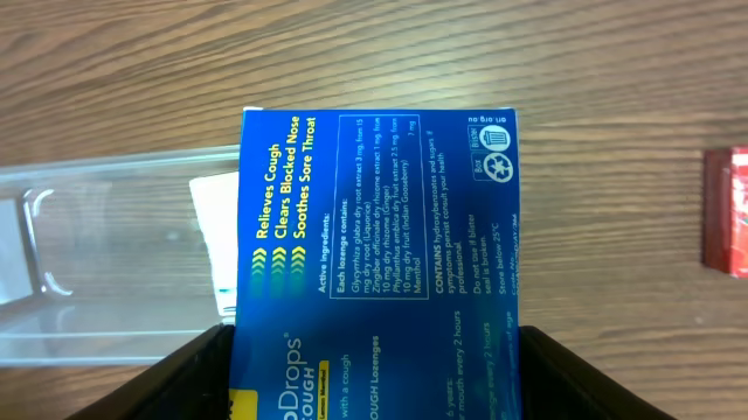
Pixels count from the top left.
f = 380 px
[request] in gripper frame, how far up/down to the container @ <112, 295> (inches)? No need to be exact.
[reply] Move the gripper 6 in down.
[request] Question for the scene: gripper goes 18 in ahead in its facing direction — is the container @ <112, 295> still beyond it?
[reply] nope
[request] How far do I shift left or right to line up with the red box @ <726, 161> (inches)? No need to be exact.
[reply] 9 in to the right.
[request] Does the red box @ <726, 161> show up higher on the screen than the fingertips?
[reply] Yep.
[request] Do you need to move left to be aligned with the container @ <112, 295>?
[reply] yep
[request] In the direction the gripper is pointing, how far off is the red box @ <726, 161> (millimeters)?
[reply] Around 175 mm to go.
